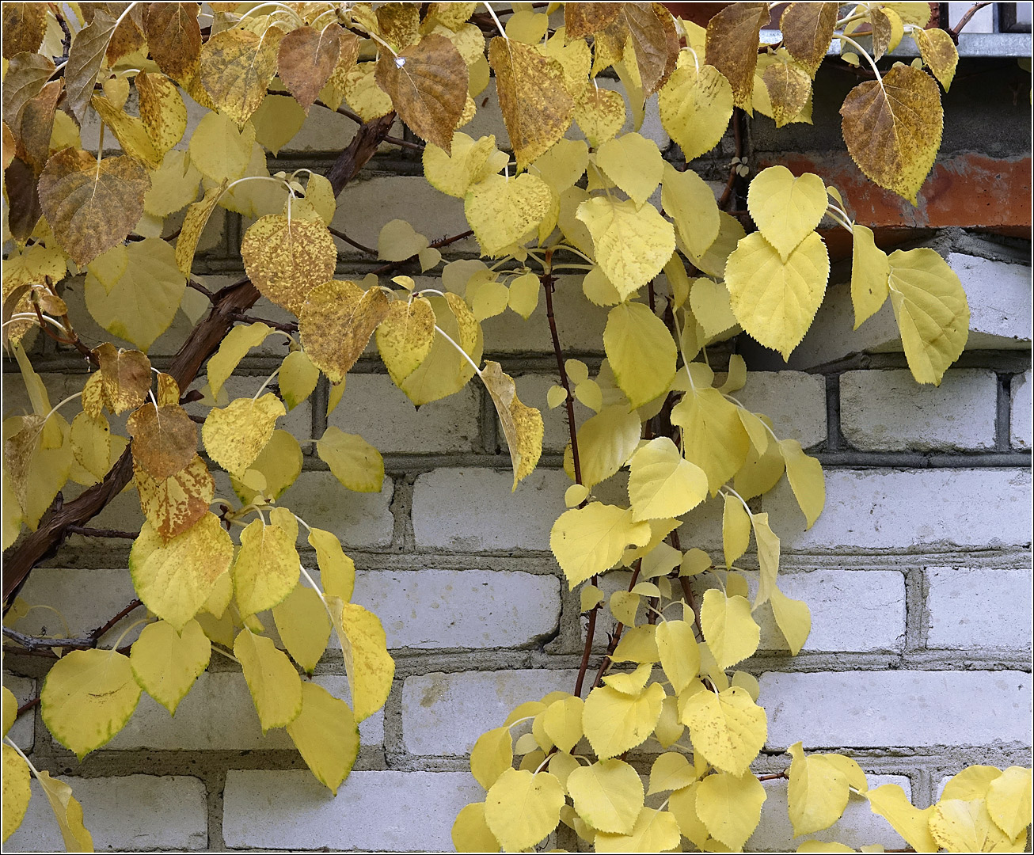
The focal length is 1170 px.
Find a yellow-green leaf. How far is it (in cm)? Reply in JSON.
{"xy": [88, 698], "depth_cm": 90.3}
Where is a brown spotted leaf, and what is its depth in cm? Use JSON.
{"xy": [895, 128], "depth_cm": 87.1}
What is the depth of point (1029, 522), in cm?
104.0
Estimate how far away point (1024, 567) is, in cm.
103.7
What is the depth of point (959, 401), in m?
1.05
